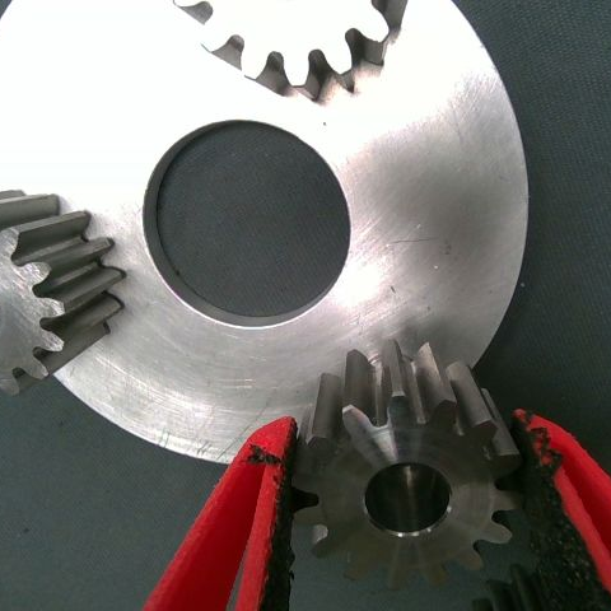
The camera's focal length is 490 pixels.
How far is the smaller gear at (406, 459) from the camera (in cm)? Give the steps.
Actual size ≈ 4.1 cm
Edges: (403, 583), (410, 360)
Size in the image = √((410 − 403)² + (583 − 360)²) = 223 px
Depth = focal length × actual size / size in the image = 490 × 4.1 / 223 = 9.0 cm
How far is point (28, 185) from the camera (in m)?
0.114
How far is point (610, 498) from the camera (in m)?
0.069
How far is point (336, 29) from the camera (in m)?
0.083
